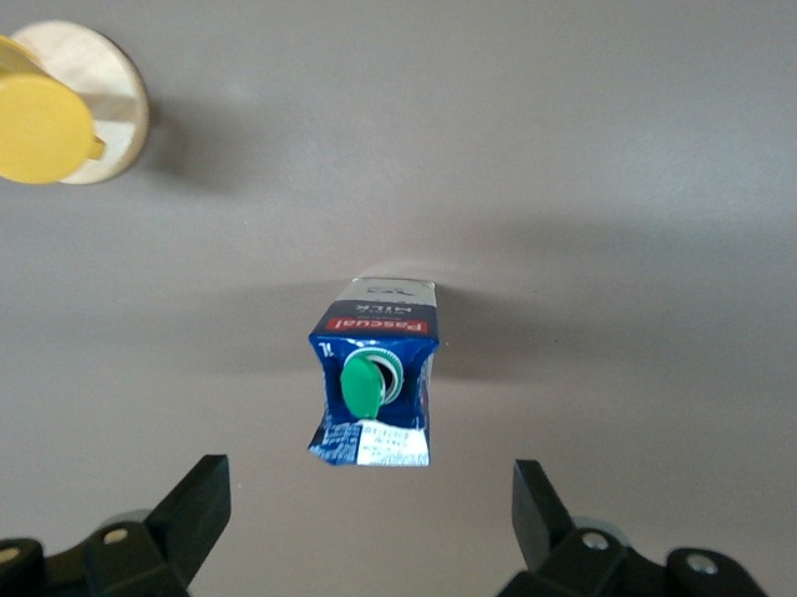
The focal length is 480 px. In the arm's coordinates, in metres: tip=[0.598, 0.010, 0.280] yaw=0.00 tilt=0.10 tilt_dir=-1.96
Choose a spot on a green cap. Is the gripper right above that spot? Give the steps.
Green cap: pixel (361, 378)
Where the gripper would land: (389, 389)
Gap right in the image: about -0.013 m
Gap up in the image: about 0.010 m
Image right, in the arm's axes = (cos(yaw), sin(yaw)) = (cos(0.00), sin(0.00)) = (1.000, 0.000)
Image up, in the arm's axes = (-sin(yaw), cos(yaw)) = (0.000, 1.000)
Move = gap right * image right + gap up * image up = -0.013 * (1.000, 0.000) + 0.010 * (0.000, 1.000) = (-0.013, 0.010) m
New position = tip + move = (0.598, 0.010) + (-0.013, 0.010) = (0.585, 0.020) m
Length of the move = sqrt((-0.013)^2 + 0.010^2) = 0.016 m
Lined up (within 0.02 m)? 0.016 < 0.02, so yes
